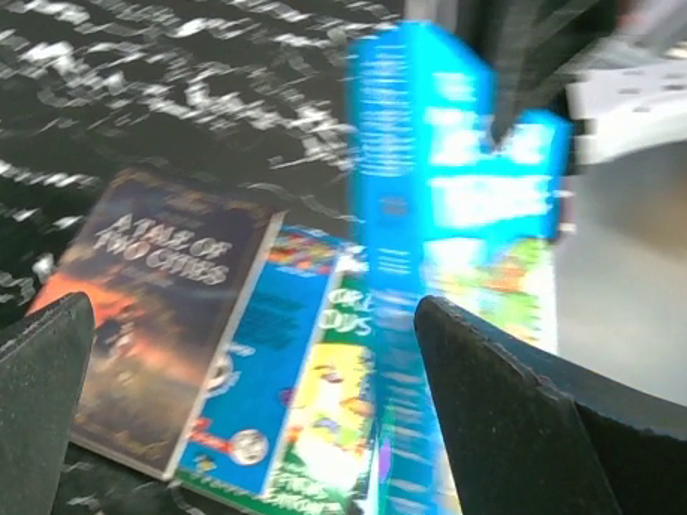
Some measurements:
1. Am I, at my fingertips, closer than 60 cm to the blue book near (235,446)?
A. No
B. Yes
B. Yes
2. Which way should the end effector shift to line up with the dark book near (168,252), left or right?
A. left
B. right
A. left
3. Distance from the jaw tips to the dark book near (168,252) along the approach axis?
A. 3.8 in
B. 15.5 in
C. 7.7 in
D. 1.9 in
C. 7.7 in
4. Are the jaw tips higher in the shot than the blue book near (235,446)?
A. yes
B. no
A. yes
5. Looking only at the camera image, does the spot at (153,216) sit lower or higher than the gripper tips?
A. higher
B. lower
A. higher
